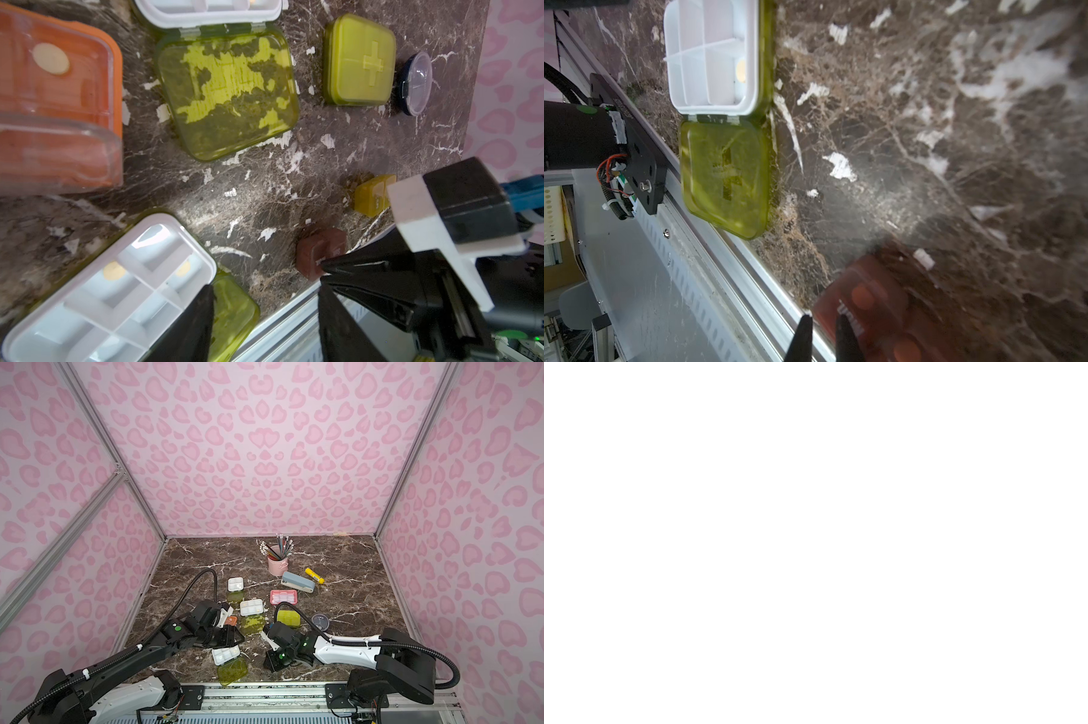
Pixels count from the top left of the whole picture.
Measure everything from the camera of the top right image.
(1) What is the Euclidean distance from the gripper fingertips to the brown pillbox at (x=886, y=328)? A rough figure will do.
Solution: About 1 inch.
